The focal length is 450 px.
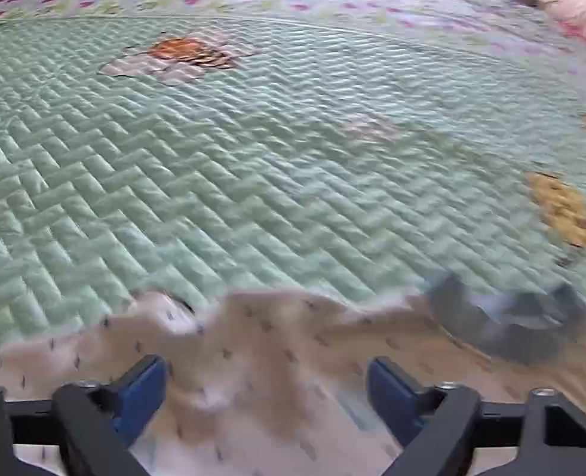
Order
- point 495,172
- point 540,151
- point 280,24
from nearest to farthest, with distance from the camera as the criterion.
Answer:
point 495,172
point 540,151
point 280,24

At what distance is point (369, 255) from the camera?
26.6 centimetres

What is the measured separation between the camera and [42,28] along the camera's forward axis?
0.50 meters

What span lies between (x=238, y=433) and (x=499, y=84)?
1.796 ft

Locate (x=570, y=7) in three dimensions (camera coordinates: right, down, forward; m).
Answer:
(0.928, -0.770, 1.125)

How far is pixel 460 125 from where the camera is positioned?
41.0cm

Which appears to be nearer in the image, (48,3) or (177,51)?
(177,51)

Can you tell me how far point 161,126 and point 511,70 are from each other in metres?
0.52

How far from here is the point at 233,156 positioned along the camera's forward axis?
316mm

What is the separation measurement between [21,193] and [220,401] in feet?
0.66

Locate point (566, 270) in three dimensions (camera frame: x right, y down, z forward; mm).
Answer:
(202, 21, 284)

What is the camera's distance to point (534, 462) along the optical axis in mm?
62

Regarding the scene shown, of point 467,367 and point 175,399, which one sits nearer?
point 175,399

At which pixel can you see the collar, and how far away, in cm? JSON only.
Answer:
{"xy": [507, 324], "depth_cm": 22.6}

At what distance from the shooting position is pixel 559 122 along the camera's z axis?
482 mm

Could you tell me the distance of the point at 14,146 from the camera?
29.5cm

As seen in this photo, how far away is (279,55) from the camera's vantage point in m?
0.47

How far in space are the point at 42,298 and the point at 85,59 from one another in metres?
0.33
